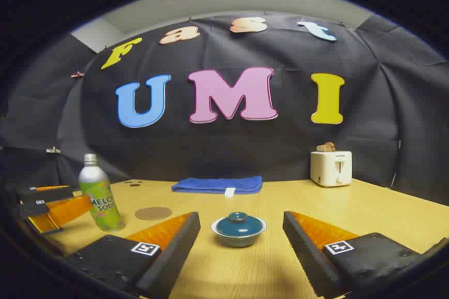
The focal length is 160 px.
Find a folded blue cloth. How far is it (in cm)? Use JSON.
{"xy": [218, 184], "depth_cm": 62.3}
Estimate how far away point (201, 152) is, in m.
0.669
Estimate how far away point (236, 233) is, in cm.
20.0
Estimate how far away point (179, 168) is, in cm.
69.6
